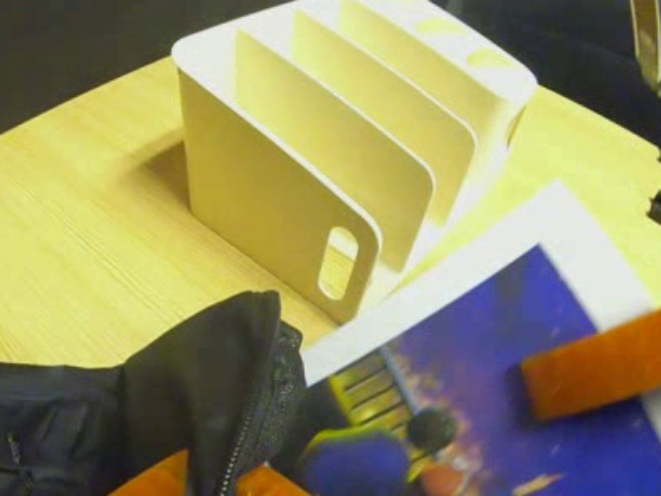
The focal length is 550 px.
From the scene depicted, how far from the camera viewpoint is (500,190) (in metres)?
0.630

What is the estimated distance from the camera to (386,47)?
579mm

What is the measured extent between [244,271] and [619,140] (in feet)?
2.160

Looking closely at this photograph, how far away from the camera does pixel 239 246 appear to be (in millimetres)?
514

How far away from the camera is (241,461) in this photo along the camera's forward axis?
12.7 cm

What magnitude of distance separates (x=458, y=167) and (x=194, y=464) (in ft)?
1.488

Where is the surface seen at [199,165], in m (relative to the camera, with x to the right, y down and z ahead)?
(-0.117, -0.086, 0.473)

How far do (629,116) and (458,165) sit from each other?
1.004 metres

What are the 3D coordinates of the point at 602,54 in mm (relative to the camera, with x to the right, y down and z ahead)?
(666, -493, 1071)

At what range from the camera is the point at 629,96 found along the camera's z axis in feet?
3.792

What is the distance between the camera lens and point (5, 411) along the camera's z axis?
10.91 inches

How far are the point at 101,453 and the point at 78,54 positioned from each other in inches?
21.47

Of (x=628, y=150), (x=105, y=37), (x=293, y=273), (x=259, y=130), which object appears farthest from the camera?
(x=628, y=150)

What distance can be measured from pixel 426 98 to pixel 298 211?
0.623 ft

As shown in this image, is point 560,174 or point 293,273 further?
point 560,174

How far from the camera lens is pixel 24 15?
1.541 feet

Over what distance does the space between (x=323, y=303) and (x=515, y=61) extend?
1.321 ft

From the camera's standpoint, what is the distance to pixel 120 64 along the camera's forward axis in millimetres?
649

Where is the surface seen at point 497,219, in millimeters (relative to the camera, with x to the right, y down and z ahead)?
(192, -36, 594)

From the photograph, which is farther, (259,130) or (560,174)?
(560,174)

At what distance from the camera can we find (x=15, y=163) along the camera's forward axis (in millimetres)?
544

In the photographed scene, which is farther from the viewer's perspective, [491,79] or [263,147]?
[491,79]

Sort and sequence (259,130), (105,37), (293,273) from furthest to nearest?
(105,37) > (293,273) > (259,130)
